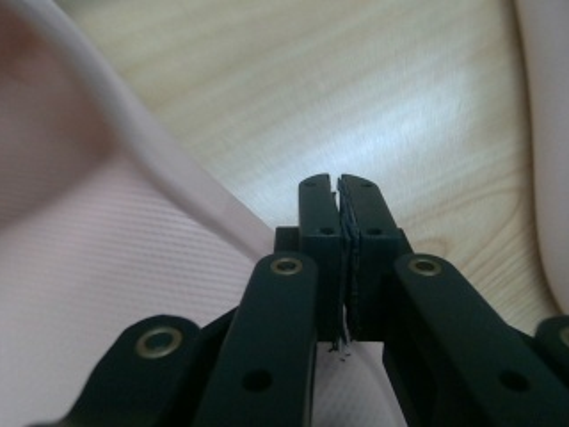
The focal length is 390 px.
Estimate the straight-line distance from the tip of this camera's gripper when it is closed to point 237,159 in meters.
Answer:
0.051

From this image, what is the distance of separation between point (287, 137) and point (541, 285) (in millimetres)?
110

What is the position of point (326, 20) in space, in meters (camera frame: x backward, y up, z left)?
(-0.167, 0.084, -0.018)

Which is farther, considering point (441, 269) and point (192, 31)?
point (192, 31)

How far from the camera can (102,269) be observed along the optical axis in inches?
5.25

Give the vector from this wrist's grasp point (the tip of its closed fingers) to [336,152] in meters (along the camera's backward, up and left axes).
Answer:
(-0.041, 0.019, -0.009)

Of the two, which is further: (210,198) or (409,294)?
(210,198)

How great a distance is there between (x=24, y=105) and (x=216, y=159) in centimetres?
7.2

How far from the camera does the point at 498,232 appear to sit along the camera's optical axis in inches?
5.56

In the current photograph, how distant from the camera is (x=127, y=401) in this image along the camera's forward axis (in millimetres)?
50

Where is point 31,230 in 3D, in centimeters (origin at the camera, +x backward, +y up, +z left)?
(-13.6, -0.6, 8.6)

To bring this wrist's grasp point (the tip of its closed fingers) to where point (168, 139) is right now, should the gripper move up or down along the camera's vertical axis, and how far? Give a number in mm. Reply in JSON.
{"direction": "up", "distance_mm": 23}

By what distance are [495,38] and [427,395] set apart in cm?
16.9

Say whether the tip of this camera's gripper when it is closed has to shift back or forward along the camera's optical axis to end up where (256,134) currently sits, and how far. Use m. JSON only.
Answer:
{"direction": "forward", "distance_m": 0.043}

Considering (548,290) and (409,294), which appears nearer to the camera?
(409,294)

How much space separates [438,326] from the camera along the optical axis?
5.7cm

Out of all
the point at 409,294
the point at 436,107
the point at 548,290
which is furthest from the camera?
the point at 436,107

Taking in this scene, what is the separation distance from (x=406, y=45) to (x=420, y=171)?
6.0 centimetres

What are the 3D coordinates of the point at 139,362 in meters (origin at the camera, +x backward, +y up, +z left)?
(-0.056, -0.021, 0.020)

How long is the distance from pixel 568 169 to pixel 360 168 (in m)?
0.072

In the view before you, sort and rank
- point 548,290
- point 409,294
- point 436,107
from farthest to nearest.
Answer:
point 436,107 → point 548,290 → point 409,294

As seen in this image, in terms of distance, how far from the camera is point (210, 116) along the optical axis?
5.95 inches

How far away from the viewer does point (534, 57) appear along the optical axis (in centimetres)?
15.3

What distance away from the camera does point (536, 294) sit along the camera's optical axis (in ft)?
0.443

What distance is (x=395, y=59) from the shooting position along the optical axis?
0.162 metres

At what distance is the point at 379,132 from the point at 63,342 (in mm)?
133

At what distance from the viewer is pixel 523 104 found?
15.9 cm
